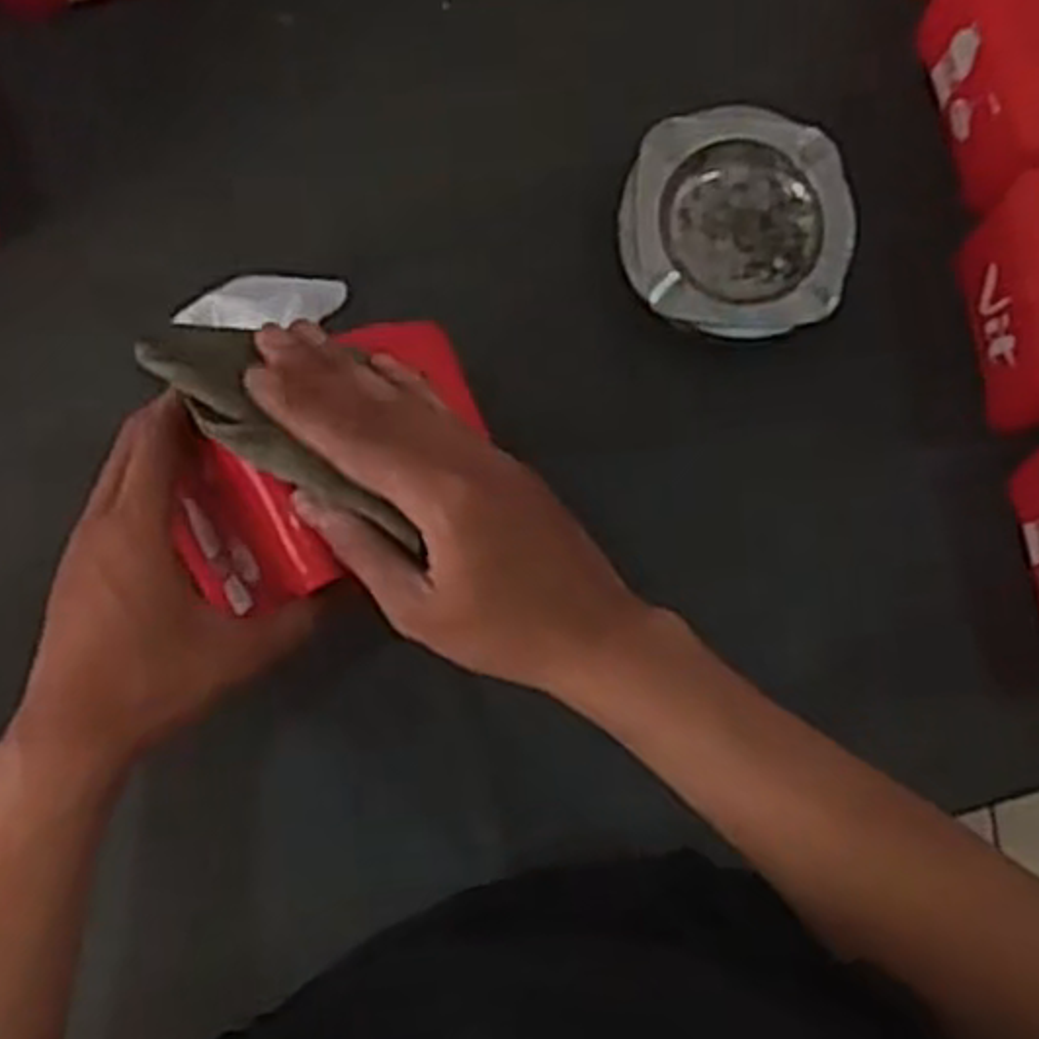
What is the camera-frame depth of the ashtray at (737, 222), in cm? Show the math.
Edges: (616, 222), (857, 222)
Real size across the view ~ 12.7 cm
Apparent size = 857 - 616 = 241 px
Focal length ~ 1310 px
Depth = focal length * real size / apparent size = 1310 * 12.7 / 241 = 69.0 cm
